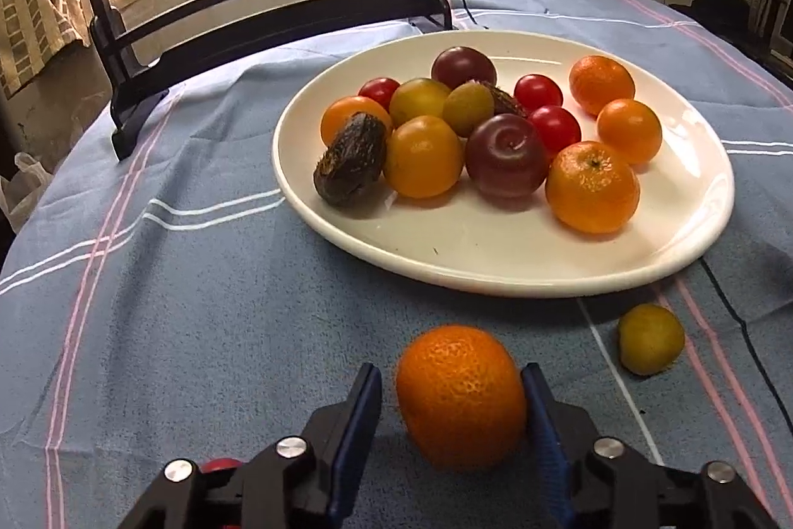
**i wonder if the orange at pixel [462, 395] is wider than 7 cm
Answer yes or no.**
No

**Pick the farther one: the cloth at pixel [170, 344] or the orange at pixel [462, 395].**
The cloth

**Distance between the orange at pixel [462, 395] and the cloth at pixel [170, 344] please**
13.7 cm

